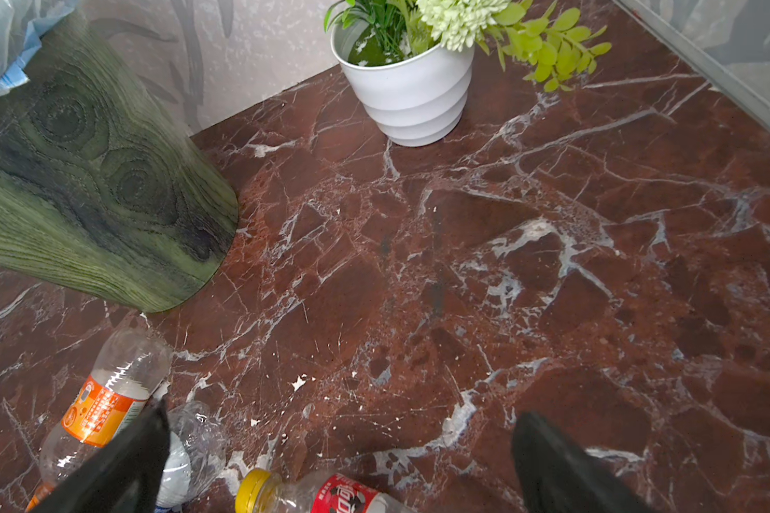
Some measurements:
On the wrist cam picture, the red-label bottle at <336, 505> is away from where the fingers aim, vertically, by 14.5 cm down.
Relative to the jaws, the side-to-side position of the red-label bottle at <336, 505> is 0.2 cm right.
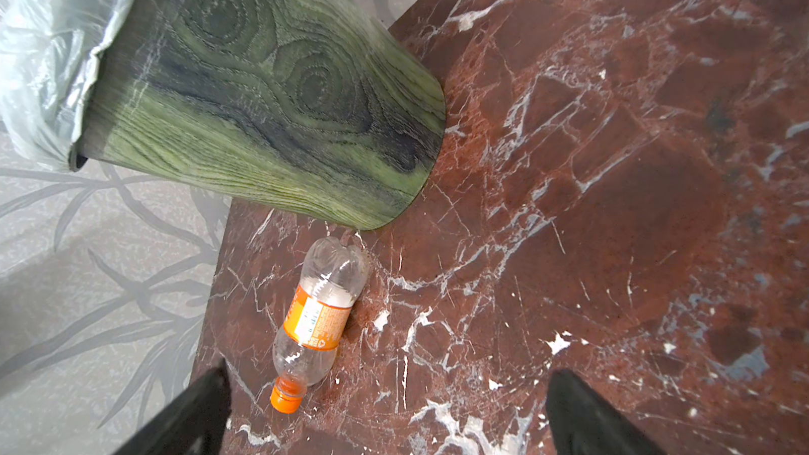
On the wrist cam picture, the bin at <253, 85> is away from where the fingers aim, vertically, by 4.6 cm up.
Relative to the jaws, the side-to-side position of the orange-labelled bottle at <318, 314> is 5.6 cm left.
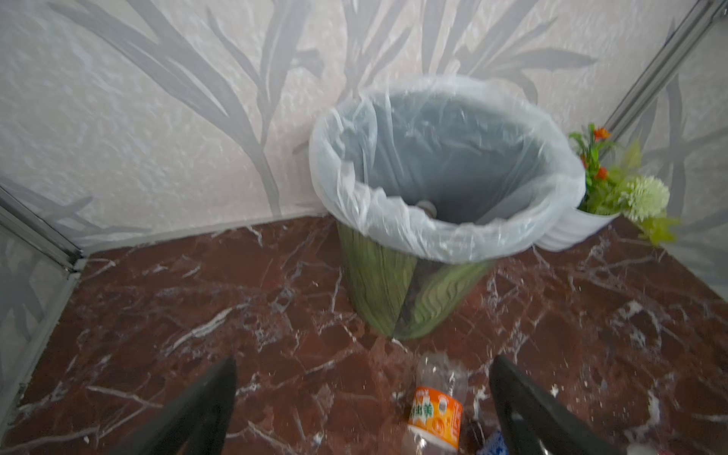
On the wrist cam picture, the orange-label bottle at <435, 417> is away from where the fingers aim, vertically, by 22.0 cm down.
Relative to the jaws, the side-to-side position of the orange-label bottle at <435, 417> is 8.4 cm right.
